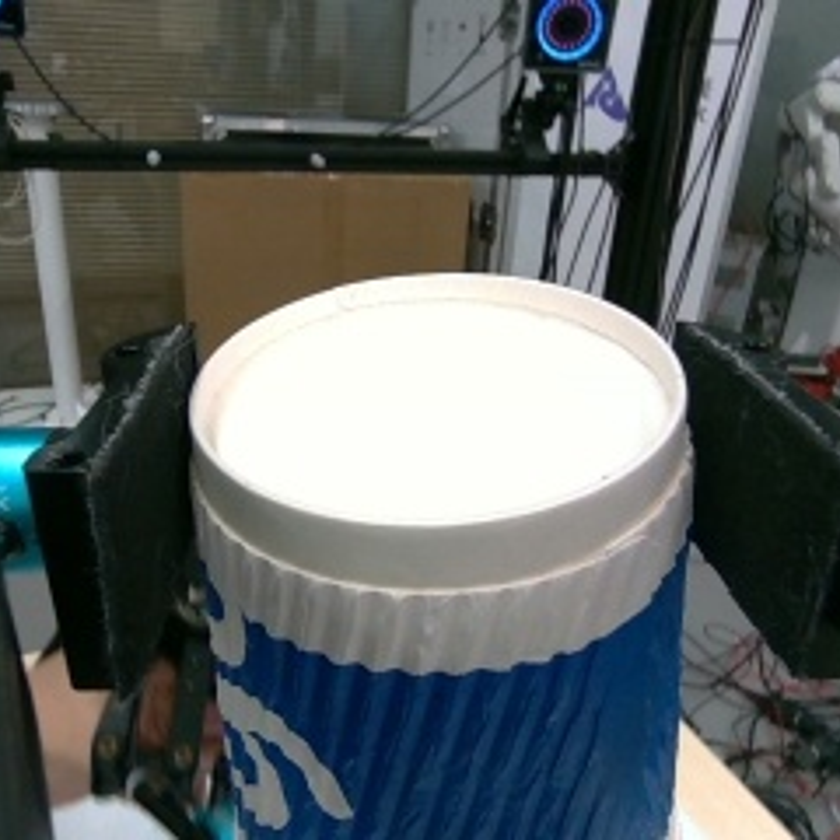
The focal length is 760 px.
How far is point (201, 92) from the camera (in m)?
2.147
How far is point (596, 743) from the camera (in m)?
0.086
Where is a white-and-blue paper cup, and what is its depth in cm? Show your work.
Position in the image: (442, 474)
Edge pixels: (204, 556), (677, 556)
Size in pixels = 677 - 204 = 473 px
Physical size ≈ 5.5 cm
Distance = focal length · physical size / size in pixels = 760 · 5.5 / 473 = 8.8 cm
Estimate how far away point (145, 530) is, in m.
0.087
